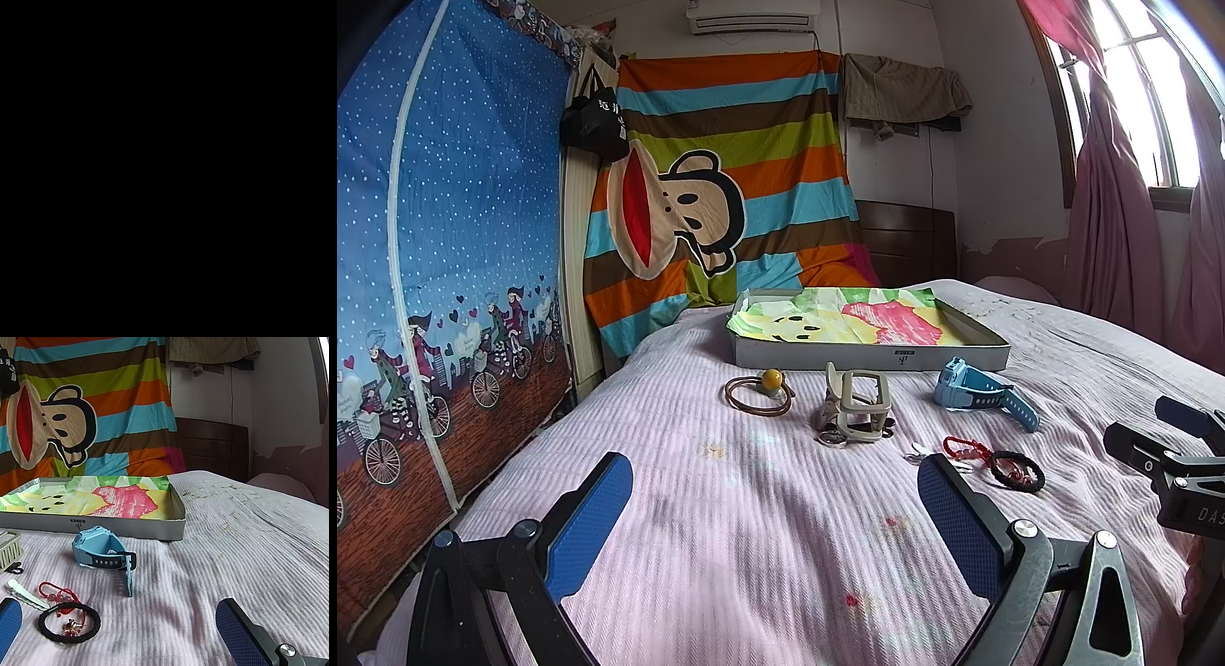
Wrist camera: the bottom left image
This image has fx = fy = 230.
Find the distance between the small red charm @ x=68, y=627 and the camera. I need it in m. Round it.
approx. 0.17 metres
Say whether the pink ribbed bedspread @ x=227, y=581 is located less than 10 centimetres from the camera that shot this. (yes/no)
no
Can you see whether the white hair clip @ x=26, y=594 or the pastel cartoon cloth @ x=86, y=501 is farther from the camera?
the pastel cartoon cloth
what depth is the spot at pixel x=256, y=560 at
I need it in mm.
approx. 257 millimetres
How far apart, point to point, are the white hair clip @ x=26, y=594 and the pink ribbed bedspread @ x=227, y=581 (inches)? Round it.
approx. 8 inches
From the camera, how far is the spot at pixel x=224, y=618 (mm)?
approx. 97 millimetres
